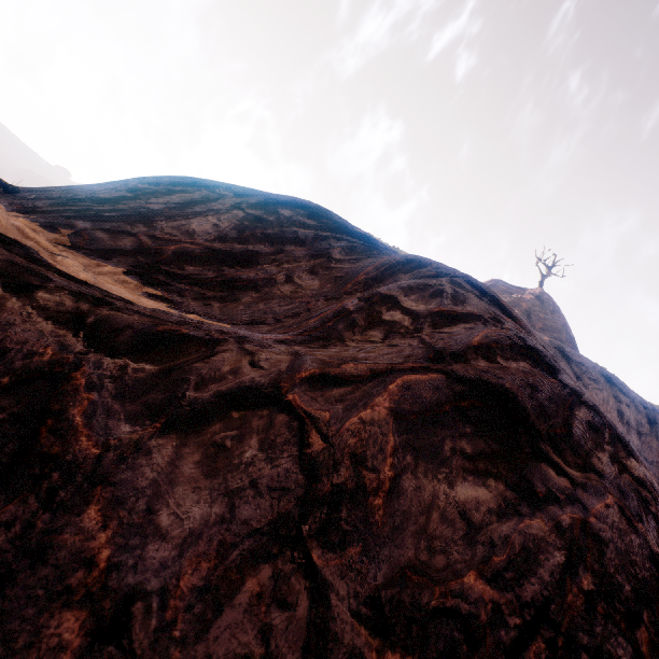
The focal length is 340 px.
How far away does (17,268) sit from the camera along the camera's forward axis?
4.45ft

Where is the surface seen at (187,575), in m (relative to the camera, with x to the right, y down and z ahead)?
(-0.33, 0.58, 0.81)

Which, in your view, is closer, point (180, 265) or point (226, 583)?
point (226, 583)

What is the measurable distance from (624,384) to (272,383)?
19.4m

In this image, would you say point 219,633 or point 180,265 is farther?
point 180,265

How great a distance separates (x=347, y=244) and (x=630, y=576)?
3845mm

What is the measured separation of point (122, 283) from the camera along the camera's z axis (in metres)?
2.56

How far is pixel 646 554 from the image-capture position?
3.60 ft

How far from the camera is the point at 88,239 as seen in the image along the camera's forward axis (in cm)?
310

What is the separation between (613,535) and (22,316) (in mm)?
2088

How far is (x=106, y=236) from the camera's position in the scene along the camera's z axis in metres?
3.26

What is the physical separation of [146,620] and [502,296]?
2830 centimetres

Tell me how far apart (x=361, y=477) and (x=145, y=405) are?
699mm

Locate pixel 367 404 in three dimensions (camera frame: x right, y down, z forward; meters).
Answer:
(0.14, 0.27, 1.23)

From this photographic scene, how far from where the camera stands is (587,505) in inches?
44.4

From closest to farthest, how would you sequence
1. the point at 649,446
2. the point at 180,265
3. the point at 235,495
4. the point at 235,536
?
1. the point at 235,536
2. the point at 235,495
3. the point at 180,265
4. the point at 649,446

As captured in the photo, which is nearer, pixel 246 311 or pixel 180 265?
pixel 246 311

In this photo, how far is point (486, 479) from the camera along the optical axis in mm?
1092

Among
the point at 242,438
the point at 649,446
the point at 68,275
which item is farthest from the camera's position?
the point at 649,446

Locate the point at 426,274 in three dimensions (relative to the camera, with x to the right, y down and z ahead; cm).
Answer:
(92, -52, 325)

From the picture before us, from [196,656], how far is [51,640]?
291 millimetres

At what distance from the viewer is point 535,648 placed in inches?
31.8

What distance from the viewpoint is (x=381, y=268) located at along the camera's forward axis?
344 centimetres
